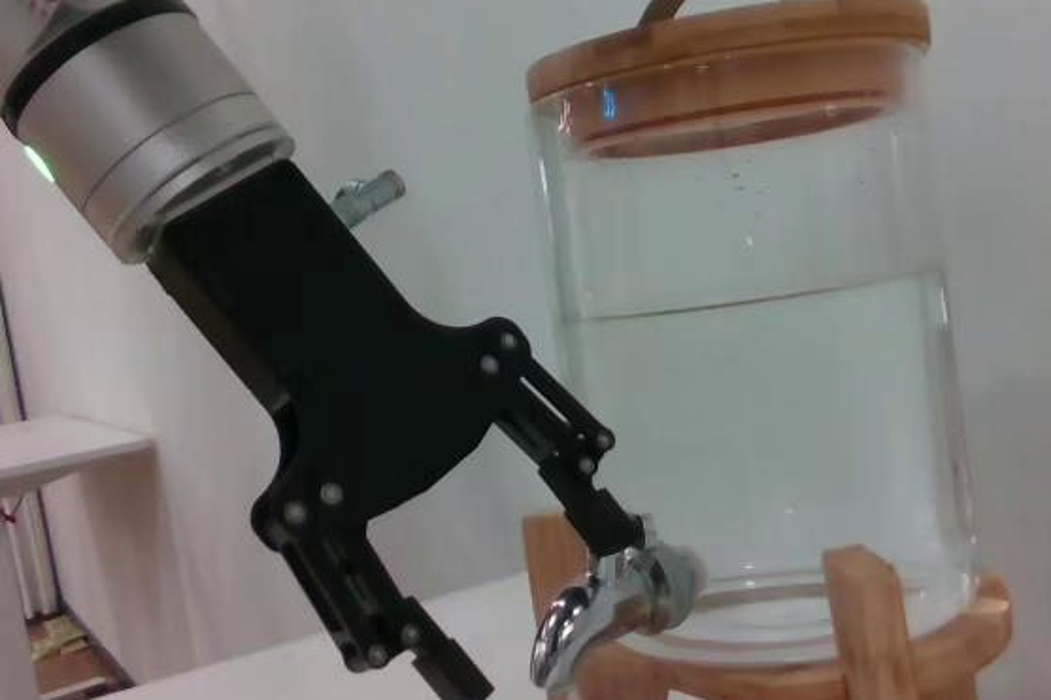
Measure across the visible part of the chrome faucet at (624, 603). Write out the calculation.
Real span ≈ 6.6 cm
Edges: (543, 689), (678, 547)
Span in the image = √((678 − 543)² + (689 − 547)²) = 196 px
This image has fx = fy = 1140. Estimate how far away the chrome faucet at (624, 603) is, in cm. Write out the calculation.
Depth = focal length × real span / span in the image = 1140 × 6.6 / 196 = 38.4 cm
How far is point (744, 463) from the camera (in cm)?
39.4
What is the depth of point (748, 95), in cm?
38.2
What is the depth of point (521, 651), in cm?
76.1
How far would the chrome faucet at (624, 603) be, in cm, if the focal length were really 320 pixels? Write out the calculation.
Depth = focal length × real span / span in the image = 320 × 6.6 / 196 = 10.8 cm
